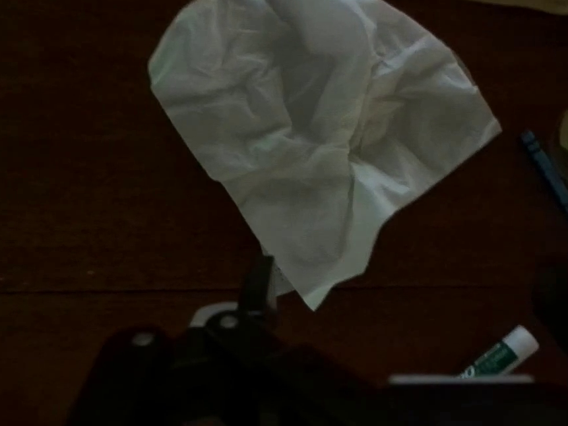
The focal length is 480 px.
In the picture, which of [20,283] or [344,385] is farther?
[20,283]

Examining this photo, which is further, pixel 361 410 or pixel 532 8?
pixel 532 8

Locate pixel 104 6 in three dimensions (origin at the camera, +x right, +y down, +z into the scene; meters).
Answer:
(-0.104, -0.120, 0.289)

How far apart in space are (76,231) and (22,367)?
8.9 cm

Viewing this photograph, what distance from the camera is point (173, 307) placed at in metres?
0.31

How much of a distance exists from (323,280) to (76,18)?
214mm

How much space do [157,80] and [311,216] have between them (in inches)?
4.75

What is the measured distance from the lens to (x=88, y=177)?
29.7 centimetres

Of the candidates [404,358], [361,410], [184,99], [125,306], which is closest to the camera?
[361,410]

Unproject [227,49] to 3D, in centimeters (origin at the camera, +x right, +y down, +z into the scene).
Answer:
(-3.2, -9.5, 28.1)

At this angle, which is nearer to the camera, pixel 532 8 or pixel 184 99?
pixel 184 99

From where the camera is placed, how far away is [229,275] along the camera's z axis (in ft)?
1.02

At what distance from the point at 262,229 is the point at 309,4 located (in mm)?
135

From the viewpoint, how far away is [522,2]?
1.017ft

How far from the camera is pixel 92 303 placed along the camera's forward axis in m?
0.30

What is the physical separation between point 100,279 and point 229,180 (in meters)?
0.10

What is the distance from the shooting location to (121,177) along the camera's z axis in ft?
0.98

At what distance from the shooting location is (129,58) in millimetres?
293

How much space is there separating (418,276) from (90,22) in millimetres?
258

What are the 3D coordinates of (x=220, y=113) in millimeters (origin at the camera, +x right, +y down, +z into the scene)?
(-38, -59, 289)

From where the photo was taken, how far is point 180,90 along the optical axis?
28.5 centimetres

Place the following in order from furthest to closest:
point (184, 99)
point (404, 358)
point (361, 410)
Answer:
point (404, 358), point (184, 99), point (361, 410)

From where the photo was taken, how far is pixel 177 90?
0.28m
